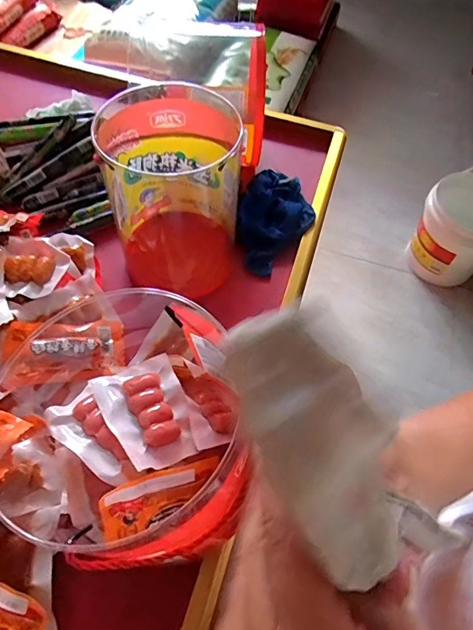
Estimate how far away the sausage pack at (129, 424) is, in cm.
35.0
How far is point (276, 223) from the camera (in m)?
0.544
